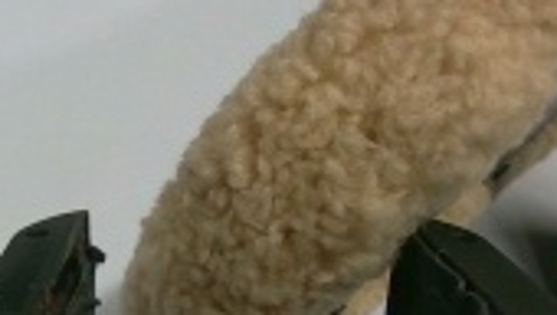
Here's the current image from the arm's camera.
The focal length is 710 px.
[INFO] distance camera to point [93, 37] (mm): 278
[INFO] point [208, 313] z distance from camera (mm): 105
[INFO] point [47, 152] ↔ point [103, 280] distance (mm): 56
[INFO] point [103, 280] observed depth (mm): 191
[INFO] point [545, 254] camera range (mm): 232
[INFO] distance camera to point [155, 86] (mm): 261
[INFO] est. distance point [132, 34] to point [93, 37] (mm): 16
